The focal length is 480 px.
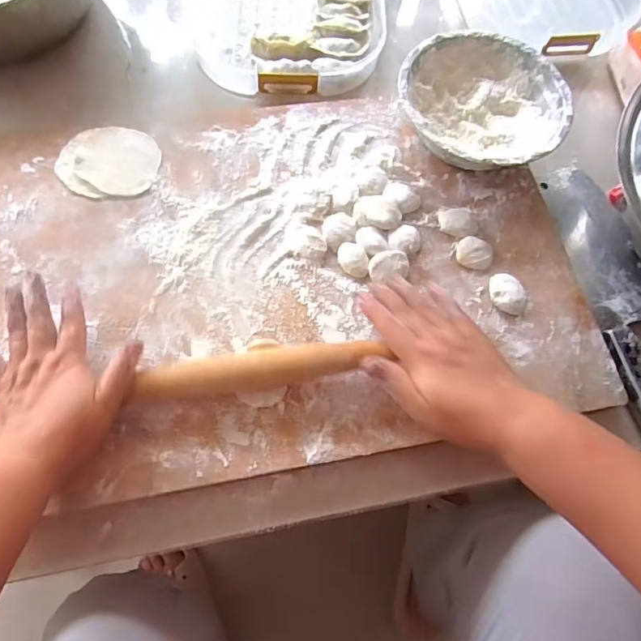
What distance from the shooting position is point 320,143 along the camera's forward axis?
0.48 metres

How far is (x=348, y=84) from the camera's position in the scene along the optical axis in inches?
20.92

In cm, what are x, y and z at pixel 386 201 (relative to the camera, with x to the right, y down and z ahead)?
(6.2, -11.2, 45.5)

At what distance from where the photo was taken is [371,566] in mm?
771

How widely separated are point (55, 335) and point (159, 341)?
7.7 cm

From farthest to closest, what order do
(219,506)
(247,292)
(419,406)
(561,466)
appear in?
(247,292) > (219,506) > (419,406) > (561,466)

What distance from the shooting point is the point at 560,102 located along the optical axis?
46.4cm

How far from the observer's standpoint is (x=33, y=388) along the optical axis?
344mm

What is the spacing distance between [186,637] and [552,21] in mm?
769

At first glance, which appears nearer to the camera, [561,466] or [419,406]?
[561,466]

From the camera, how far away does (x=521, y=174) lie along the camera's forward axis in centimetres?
48.6

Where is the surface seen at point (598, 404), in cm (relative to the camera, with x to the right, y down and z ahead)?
(23.4, 7.1, 41.1)

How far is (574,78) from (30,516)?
0.71 metres

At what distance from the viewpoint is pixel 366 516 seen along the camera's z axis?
0.80 m

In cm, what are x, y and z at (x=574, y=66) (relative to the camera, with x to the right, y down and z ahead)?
(30.9, -30.8, 58.6)

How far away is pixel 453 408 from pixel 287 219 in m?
0.23

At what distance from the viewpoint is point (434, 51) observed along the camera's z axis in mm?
482

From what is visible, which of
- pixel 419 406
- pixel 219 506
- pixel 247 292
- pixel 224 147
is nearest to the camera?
pixel 419 406

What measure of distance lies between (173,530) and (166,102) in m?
0.43

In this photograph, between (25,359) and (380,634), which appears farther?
(380,634)

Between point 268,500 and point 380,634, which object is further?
point 380,634

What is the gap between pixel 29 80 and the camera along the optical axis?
20.60 inches

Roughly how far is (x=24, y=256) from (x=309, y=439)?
0.961 ft
